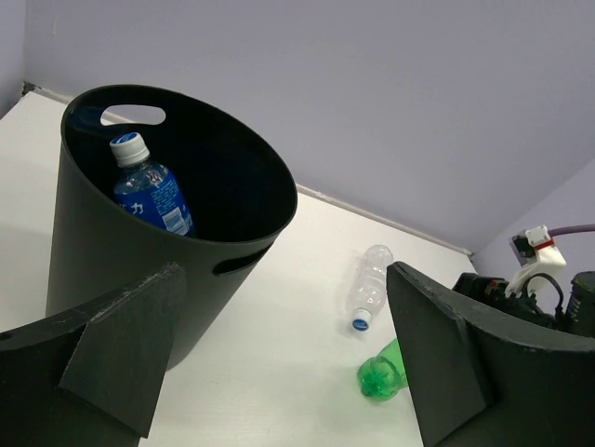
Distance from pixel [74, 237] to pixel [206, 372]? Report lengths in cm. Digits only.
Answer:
24.9
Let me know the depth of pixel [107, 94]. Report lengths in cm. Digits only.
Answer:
31.0
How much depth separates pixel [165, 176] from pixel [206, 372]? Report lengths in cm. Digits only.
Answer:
7.1
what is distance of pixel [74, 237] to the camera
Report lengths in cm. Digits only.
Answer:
26.2
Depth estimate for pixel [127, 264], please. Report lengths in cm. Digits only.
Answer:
25.3
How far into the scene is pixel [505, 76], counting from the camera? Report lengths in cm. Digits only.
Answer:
73.6
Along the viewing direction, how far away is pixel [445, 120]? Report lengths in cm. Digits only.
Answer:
79.5
